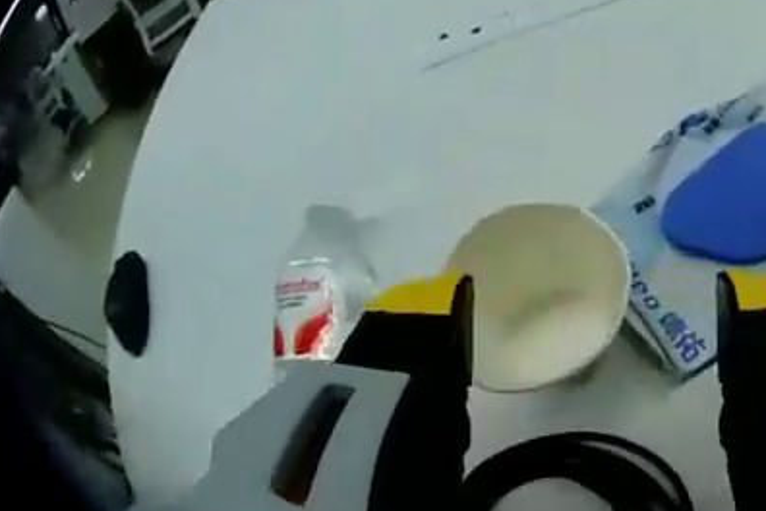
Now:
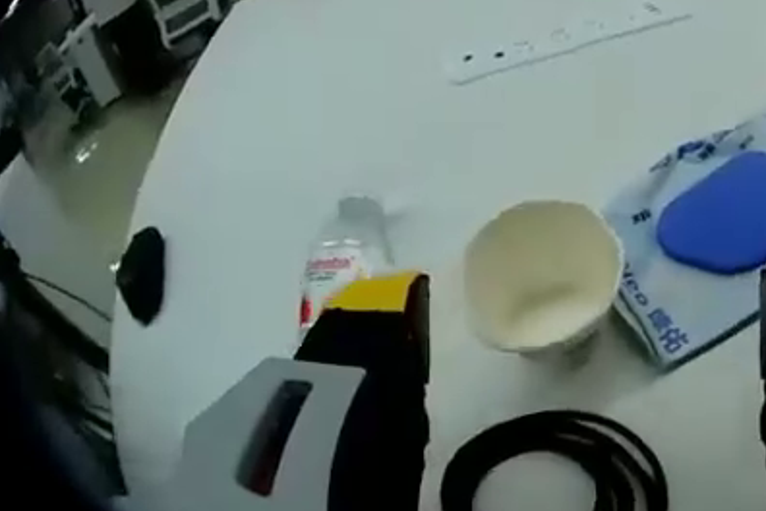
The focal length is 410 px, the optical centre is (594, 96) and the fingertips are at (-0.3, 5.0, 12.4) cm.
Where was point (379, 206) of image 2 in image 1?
[350, 214]
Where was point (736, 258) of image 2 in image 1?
[753, 247]
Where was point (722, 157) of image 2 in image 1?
[729, 132]
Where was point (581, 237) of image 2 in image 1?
[576, 243]
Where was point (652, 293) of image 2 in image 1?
[663, 294]
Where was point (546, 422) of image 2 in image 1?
[555, 446]
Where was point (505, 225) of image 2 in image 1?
[489, 234]
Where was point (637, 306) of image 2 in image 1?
[646, 311]
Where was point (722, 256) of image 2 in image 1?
[738, 246]
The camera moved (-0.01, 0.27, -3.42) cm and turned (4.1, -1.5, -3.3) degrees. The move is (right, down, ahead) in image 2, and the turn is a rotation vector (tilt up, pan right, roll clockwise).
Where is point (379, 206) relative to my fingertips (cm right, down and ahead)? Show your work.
In image 1: (350, 214)
Lens distortion: too large to triangulate
Depth by eye ≈ 24.0 cm
Right of the camera ≈ -14.4 cm
Down from the camera ≈ 7.3 cm
From the fingertips = (right, down, depth) - fingertips = (-14.4, 7.3, 24.0) - (-0.3, 5.0, 12.4) = (-14.1, 2.3, 11.6) cm
If I closed now, would that point be between the fingertips? no
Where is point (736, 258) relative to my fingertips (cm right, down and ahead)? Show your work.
In image 1: (753, 247)
Lens distortion: large, but it has little effect on this depth
With the camera's turn undone = (753, 247) rotated by (-4.1, 1.5, 3.3) degrees = (760, 293)
Shift in y = 293 - 258 = 35 px
Pixels from centre = 293 - 96 = 197 px
Depth = (focal length · move down - pixels from centre · move ahead) / shift = (410 · 0.27 - 197 · (-3.42)) / 35 = (110.7 - (-673.74)) / 35 = 784.44 / 35 = 22.4 cm
Right of the camera ≈ 8.6 cm
Down from the camera ≈ 9.8 cm
From the fingertips = (right, down, depth) - fingertips = (8.6, 9.8, 22.4) - (-0.3, 5.0, 12.4) = (8.9, 4.8, 10.0) cm
If I closed now, would that point be between the fingertips? no
